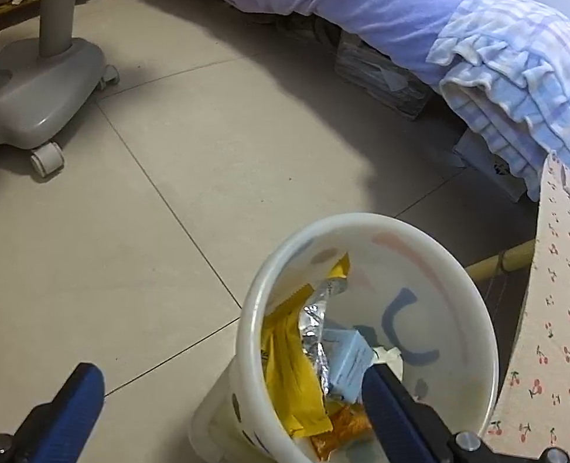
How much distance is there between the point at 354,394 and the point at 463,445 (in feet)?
0.638

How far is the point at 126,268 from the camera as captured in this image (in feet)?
1.645

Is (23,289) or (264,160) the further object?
(264,160)

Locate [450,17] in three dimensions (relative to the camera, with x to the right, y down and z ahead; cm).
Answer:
(30.1, -37.9, 50.4)

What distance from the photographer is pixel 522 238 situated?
31.26 inches

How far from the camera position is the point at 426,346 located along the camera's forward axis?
11.23 inches

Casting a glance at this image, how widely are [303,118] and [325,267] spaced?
0.595 meters

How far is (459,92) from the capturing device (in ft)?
1.711

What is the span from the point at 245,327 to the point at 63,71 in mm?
692

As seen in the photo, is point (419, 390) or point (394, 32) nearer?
point (419, 390)

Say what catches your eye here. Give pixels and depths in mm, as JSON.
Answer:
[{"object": "small light blue box", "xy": [347, 361], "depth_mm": 252}, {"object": "white trash bin", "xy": [475, 350], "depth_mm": 228}, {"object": "orange wrapper", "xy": [341, 426], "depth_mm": 237}, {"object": "yellow wrapper", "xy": [294, 367], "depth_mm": 242}]

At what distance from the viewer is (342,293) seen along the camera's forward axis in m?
0.321

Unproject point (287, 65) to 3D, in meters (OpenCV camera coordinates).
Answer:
(0.019, -0.455, 0.919)

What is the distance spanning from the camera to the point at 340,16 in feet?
2.179

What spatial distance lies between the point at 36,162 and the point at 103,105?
234 millimetres

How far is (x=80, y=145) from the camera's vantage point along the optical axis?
0.618 m

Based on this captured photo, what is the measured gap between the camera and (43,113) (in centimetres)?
52.5

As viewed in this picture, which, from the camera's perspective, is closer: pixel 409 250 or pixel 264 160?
pixel 409 250
